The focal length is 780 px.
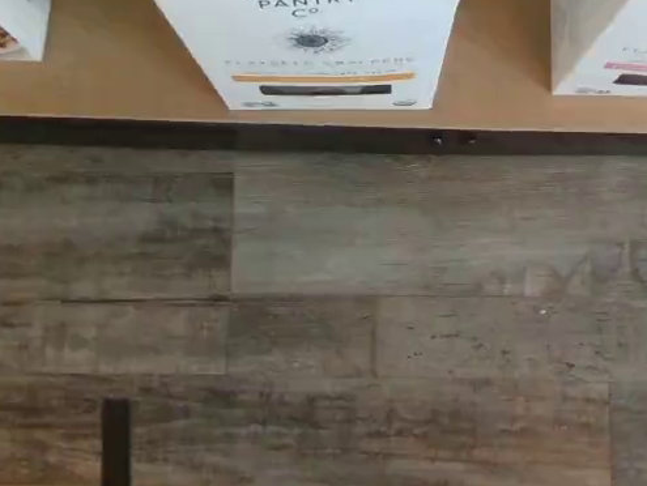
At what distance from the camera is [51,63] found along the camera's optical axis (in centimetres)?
47.7

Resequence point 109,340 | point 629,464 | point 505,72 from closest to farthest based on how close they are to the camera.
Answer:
point 505,72, point 629,464, point 109,340

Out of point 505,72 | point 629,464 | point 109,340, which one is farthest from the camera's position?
point 109,340

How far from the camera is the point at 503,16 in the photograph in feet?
1.52

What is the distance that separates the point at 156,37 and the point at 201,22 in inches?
6.09

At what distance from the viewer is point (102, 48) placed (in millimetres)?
476

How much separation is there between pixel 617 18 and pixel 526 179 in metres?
0.20

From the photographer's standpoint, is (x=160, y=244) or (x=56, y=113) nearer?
(x=56, y=113)

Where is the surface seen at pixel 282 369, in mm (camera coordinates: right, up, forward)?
(-27, -83, 520)

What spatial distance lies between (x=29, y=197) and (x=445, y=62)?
0.29 metres

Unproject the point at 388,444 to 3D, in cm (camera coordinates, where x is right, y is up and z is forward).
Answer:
(4.2, -13.0, 50.9)

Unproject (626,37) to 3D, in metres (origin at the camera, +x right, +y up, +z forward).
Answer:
(0.137, 0.093, 0.352)

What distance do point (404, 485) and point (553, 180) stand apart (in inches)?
8.74

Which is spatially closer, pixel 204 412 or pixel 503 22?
pixel 503 22

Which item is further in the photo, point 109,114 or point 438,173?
point 438,173

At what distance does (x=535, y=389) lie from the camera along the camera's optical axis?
19.91 inches

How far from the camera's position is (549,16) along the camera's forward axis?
460 millimetres

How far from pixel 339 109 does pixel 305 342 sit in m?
0.16

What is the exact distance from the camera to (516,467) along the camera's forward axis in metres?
0.50

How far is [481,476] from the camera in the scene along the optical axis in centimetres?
50.2

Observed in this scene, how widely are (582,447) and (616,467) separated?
0.078 ft

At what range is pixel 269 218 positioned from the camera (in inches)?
20.97

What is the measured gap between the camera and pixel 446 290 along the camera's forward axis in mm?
518
